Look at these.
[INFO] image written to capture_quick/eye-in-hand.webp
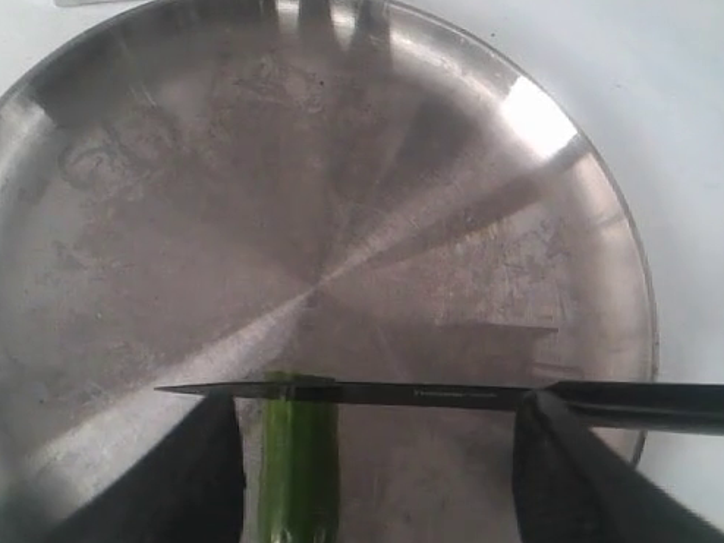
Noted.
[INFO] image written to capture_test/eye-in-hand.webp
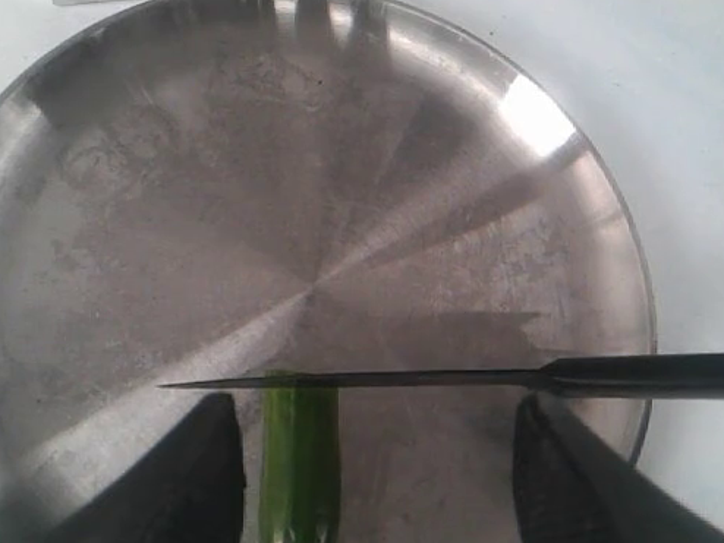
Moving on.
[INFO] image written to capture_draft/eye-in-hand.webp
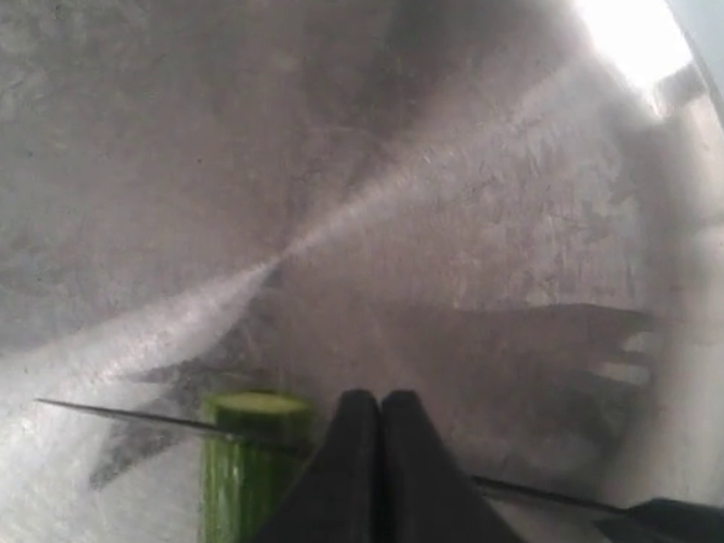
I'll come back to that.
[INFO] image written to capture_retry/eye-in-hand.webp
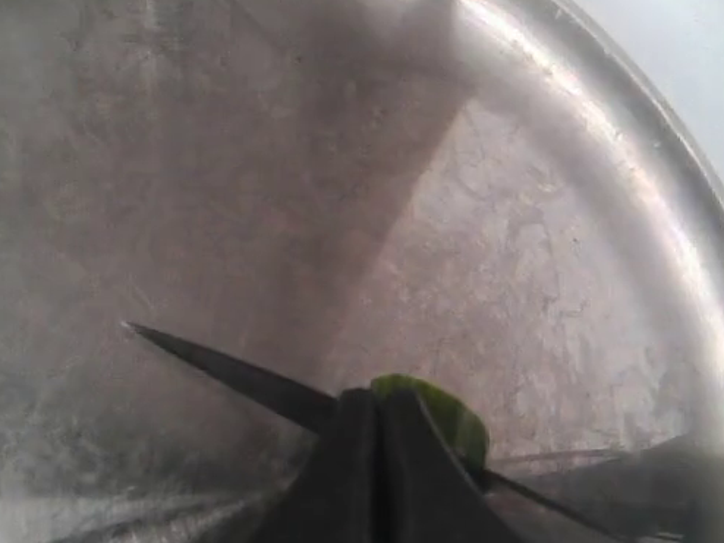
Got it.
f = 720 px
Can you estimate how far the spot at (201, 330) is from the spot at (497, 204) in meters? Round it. Roughly 0.08 m in a straight line.
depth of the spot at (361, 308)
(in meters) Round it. Maybe 0.15 m.
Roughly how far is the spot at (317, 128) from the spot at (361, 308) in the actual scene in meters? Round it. ~0.04 m
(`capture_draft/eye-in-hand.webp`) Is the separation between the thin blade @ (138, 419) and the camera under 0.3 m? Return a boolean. true
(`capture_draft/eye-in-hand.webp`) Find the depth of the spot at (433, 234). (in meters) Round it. 0.20 m or so.
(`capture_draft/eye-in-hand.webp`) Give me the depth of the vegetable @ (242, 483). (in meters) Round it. About 0.16 m from the camera.
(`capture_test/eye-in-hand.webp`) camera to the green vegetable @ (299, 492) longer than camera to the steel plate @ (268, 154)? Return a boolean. false
